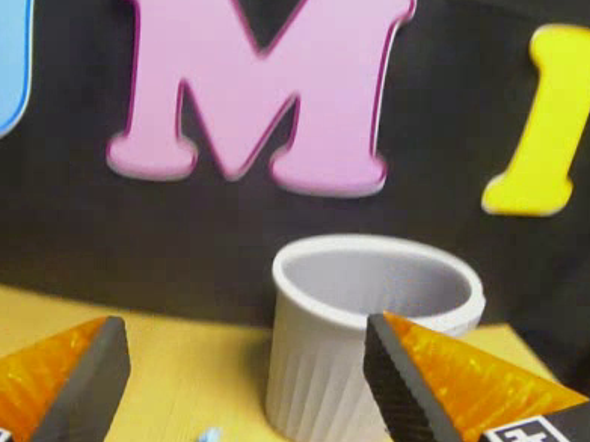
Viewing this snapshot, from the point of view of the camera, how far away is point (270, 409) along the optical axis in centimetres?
55.6

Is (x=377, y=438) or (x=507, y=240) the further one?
(x=507, y=240)

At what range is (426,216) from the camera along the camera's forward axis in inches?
27.13

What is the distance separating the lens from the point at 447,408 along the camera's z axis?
0.338 ft

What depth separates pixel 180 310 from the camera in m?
0.77

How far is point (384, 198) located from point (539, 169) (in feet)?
0.81

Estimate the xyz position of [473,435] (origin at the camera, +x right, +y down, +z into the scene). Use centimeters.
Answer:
(3.9, 5.5, 9.0)

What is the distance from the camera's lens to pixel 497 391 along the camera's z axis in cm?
10.7

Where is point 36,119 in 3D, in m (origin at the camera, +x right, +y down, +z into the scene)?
(-0.358, -0.145, 0.587)

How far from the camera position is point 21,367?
0.11 m

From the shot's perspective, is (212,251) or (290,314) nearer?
(290,314)

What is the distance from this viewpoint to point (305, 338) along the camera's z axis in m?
0.45

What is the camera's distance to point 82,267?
2.346ft

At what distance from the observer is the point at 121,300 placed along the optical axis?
0.75m

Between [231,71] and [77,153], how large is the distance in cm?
25.5

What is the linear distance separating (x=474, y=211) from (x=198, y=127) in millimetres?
424

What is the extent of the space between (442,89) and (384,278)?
11.25 inches

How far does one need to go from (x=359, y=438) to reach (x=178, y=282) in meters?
0.39

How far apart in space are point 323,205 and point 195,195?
178 millimetres

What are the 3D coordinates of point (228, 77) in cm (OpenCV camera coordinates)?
(-8.1, -20.0, 56.7)
